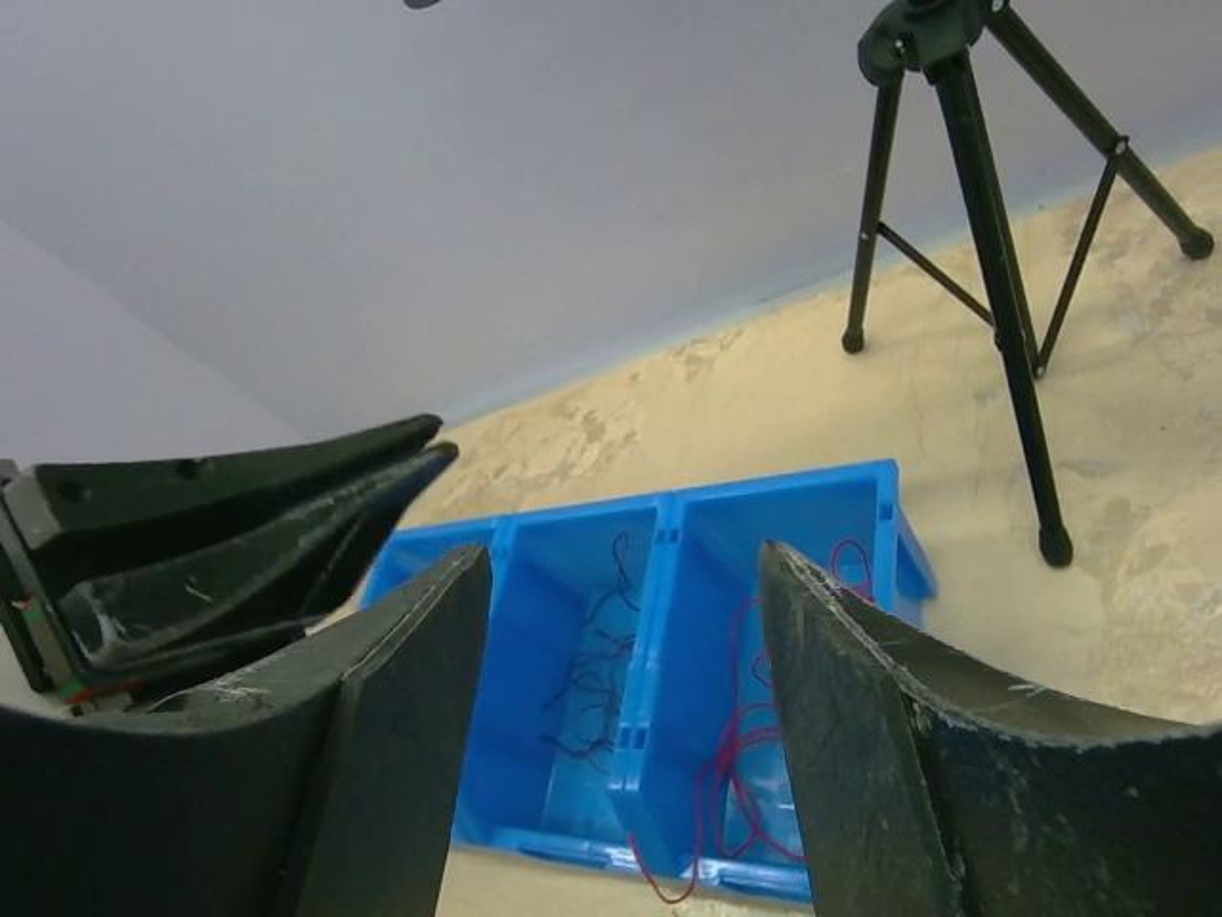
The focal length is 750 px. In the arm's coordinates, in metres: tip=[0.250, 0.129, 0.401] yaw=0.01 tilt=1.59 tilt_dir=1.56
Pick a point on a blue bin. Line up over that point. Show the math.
Blue bin: pixel (816, 511)
Where the gripper would land: (1012, 907)
Offset right in the picture ≈ -0.035 m
Offset up in the picture ≈ 0.219 m
Picture right, in the arm's axes = (cos(yaw), sin(yaw)) = (cos(0.01), sin(0.01)) = (1.000, 0.010)
Picture up, in the arm's axes = (-sin(yaw), cos(yaw)) = (-0.010, 1.000)
Move = offset right · picture right + offset up · picture up = -0.035 · (1.000, 0.010) + 0.219 · (-0.010, 1.000) = (-0.037, 0.219) m
New position = tip + move = (0.250, 0.129) + (-0.037, 0.219) = (0.213, 0.348) m
Length of the move = √((-0.037)² + 0.219²) = 0.222 m
Lined up already (within 0.02 m)? 0.222 ≥ 0.02, so no
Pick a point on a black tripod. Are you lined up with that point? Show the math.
Black tripod: pixel (923, 37)
Where the gripper would land: (1012, 907)
Offset right in the picture ≈ 0.117 m (as if seen from straight overhead; perspective puts the point's pixel left of the landing spot)
Offset up in the picture ≈ 0.292 m
Picture right, in the arm's axes = (cos(yaw), sin(yaw)) = (cos(0.01), sin(0.01)) = (1.000, 0.010)
Picture up, in the arm's axes = (-sin(yaw), cos(yaw)) = (-0.010, 1.000)
Move = offset right · picture right + offset up · picture up = 0.117 · (1.000, 0.010) + 0.292 · (-0.010, 1.000) = (0.114, 0.293) m
New position = tip + move = (0.250, 0.129) + (0.114, 0.293) = (0.364, 0.422) m
Length of the move = √(0.114² + 0.293²) = 0.314 m
Lined up (within 0.02 m)? 0.314 ≥ 0.02, so no
